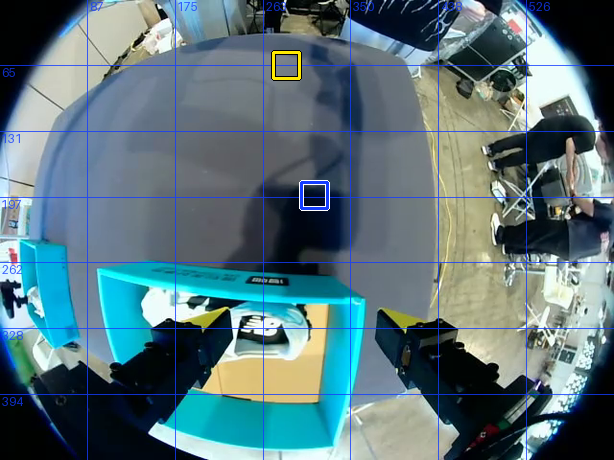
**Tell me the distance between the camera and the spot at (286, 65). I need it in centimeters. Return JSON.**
{"result_cm": 35.8}

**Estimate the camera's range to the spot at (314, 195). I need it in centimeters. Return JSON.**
{"result_cm": 35.2}

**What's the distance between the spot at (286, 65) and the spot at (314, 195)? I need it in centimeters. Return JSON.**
{"result_cm": 34.0}

